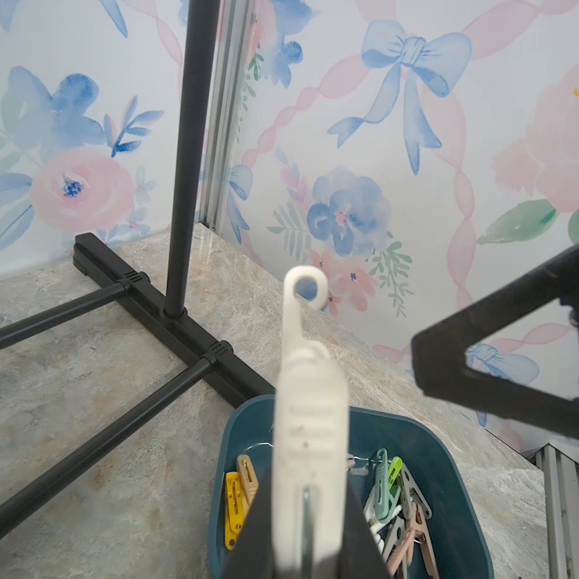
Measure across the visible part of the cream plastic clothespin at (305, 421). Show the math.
Physical size ≈ 1.6 cm
Opposite edges: (274, 420), (348, 423)
Apparent size = √((348 - 274)² + (423 - 420)²) = 74 px
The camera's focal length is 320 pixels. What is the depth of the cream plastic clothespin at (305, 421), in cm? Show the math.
Depth = focal length × physical size / apparent size = 320 × 1.6 / 74 = 6.9 cm
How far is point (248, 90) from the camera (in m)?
0.57
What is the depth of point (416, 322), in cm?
55.8
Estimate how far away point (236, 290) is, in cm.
54.6
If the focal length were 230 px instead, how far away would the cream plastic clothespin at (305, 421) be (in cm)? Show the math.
Depth = focal length × physical size / apparent size = 230 × 1.6 / 74 = 5.0 cm
